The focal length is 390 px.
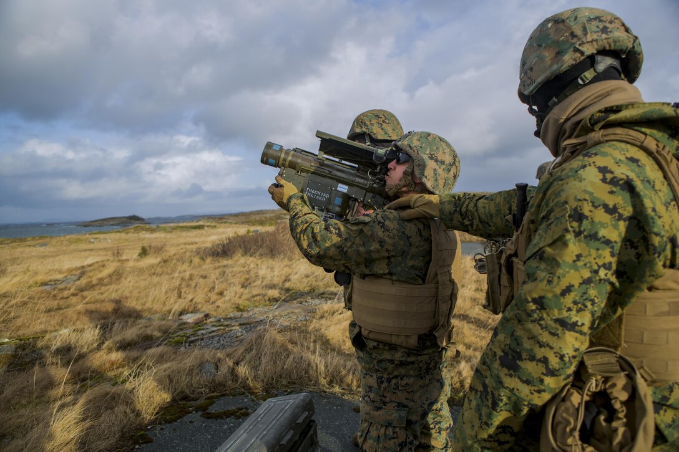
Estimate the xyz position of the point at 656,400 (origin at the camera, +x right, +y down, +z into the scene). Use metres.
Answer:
(1.01, 0.56, 1.23)

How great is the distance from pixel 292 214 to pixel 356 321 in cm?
83

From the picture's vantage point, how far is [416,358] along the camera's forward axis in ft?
8.21

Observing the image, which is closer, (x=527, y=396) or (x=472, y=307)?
(x=527, y=396)

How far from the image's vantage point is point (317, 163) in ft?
11.9

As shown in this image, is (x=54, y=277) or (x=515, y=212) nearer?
(x=515, y=212)

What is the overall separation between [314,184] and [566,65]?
243 cm

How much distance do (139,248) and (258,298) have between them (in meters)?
14.7

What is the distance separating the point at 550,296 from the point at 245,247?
43.3 feet

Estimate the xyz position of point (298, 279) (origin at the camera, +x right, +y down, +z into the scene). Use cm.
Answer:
(-104, 136, 986)

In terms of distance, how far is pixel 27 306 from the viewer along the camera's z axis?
7289 mm

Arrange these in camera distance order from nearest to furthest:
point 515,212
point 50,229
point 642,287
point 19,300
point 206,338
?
1. point 642,287
2. point 515,212
3. point 206,338
4. point 19,300
5. point 50,229

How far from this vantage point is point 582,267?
1132 millimetres

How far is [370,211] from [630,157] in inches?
99.6

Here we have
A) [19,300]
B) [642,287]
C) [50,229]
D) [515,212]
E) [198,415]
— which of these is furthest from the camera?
[50,229]

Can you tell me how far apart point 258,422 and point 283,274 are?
25.9ft

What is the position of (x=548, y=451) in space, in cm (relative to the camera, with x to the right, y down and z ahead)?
(64, 69, 119)

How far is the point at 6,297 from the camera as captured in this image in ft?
25.4

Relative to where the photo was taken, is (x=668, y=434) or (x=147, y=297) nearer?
(x=668, y=434)

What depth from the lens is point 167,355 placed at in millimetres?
4590

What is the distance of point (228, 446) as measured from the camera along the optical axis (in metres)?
2.21

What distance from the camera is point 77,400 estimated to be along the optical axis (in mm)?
3412

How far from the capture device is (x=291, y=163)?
11.9 feet
